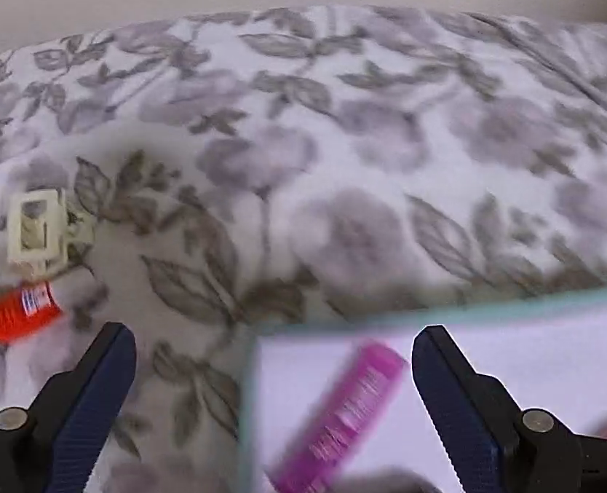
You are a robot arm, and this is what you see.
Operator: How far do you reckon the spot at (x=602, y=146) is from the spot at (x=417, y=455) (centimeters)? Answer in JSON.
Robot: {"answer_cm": 22.1}
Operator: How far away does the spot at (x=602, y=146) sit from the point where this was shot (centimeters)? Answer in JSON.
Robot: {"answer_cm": 24.2}
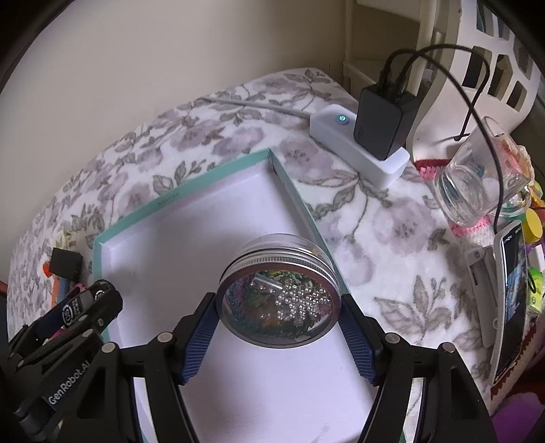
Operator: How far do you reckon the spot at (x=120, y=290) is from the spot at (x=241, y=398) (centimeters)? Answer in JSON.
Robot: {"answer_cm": 16.8}
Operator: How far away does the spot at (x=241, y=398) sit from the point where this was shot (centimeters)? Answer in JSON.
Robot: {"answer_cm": 13.3}
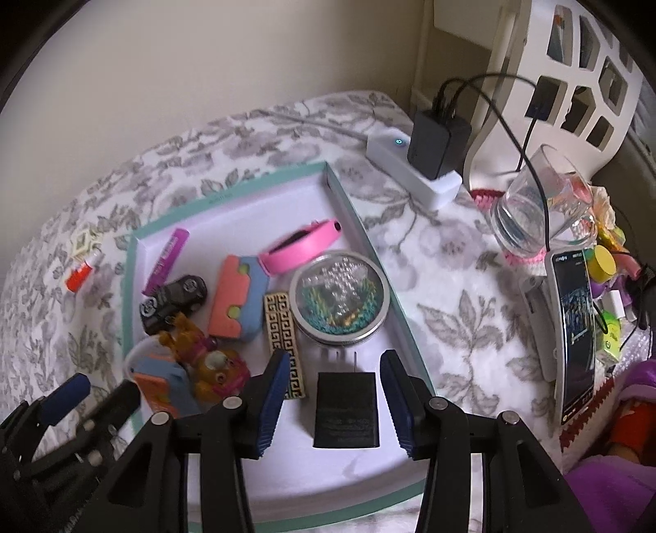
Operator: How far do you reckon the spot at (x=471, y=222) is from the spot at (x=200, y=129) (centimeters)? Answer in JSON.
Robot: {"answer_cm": 43.9}
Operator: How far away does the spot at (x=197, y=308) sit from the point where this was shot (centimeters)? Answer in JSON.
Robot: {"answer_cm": 19.6}
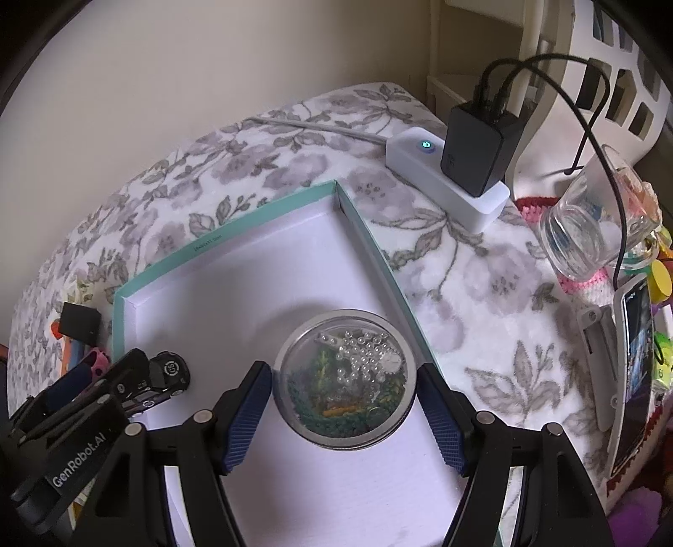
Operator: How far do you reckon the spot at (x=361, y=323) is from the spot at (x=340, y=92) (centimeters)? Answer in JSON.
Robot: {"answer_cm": 36.1}
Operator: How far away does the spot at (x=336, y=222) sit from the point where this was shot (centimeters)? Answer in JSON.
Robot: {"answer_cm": 20.1}
